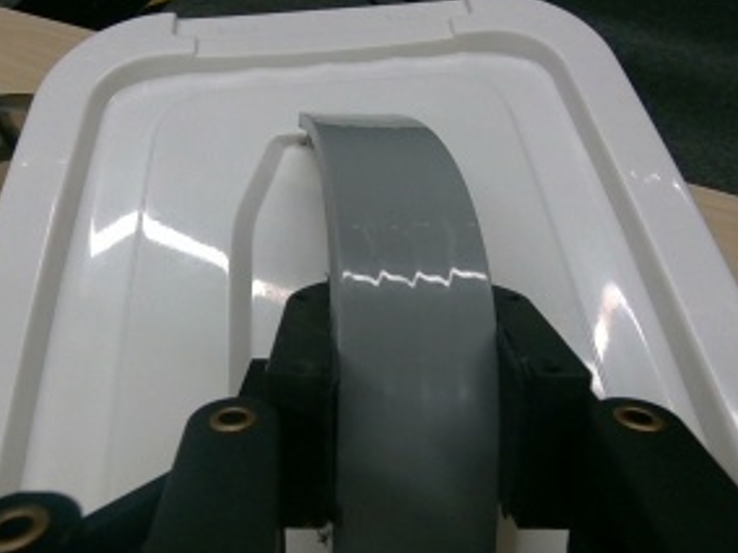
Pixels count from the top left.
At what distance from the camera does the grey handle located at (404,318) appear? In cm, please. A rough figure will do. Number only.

9

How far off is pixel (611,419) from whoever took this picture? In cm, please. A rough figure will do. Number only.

7

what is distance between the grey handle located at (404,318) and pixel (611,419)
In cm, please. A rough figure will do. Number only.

3

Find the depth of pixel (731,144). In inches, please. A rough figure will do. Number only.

52

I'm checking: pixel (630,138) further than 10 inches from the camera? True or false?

false

